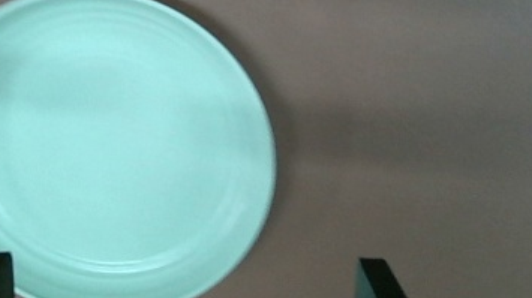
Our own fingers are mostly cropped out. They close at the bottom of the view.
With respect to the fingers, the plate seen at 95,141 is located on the left.
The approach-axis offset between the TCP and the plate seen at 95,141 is 183 mm.
